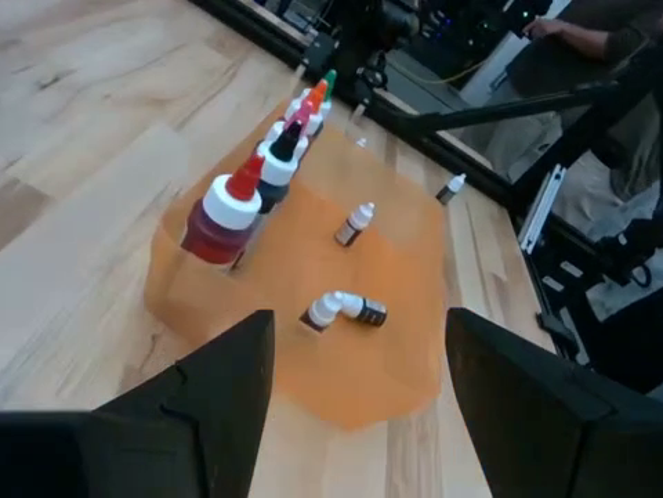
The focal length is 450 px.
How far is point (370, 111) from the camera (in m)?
0.720
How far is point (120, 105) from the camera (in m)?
0.392
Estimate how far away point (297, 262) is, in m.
0.378
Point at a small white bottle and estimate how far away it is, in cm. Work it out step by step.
Position in the image: (358, 220)
Edge pixels: (340, 243), (372, 204)
Apparent size = √((372 − 340)² + (243 − 204)²) = 50 px
True size ≈ 4.9 cm
Distance from the camera = focal length × true size / apparent size = 450 × 4.9 / 50 = 44.1 cm
